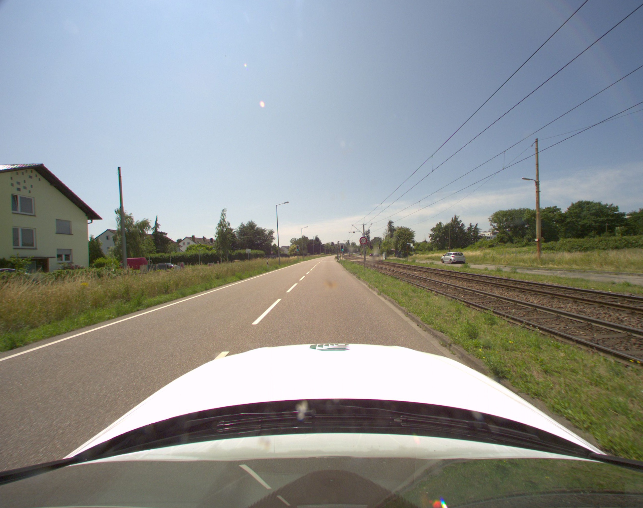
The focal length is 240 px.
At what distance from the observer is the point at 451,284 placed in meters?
11.9

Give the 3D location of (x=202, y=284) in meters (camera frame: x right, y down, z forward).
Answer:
(-6.53, 1.65, 12.68)

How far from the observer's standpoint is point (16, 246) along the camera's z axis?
1919 cm

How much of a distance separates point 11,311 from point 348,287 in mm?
9536

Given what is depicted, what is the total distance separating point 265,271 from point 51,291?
1473 cm

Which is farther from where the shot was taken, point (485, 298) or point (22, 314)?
point (485, 298)

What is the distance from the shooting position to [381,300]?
7.54m

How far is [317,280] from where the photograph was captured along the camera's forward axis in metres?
13.7

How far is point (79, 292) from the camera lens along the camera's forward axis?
7154mm

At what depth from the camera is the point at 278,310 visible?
6461mm

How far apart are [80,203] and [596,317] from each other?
119 ft

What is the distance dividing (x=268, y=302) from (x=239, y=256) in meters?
53.7

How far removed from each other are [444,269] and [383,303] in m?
15.3

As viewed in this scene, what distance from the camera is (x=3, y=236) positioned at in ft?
58.5

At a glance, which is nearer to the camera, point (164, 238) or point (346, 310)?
point (346, 310)

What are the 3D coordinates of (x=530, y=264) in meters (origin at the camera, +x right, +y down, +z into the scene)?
(17.89, 1.00, 21.10)

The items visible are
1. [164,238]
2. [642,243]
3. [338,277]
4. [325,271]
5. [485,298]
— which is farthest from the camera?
[164,238]

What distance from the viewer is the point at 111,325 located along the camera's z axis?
5.52 m

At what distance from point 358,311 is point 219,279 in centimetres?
1185

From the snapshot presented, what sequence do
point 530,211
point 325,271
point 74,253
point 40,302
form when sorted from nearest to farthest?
1. point 40,302
2. point 325,271
3. point 74,253
4. point 530,211

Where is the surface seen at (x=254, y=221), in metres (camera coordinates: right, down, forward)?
(-21.88, -9.50, 73.97)

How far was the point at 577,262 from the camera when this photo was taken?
1780 centimetres

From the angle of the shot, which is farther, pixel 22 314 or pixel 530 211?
pixel 530 211
